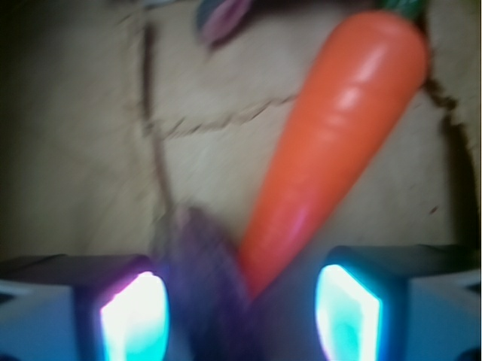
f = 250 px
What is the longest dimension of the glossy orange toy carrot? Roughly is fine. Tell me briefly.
The span of the glossy orange toy carrot along its longest direction is 8 centimeters.

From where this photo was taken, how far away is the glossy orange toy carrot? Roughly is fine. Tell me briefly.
The glossy orange toy carrot sits 6 centimeters from the camera.

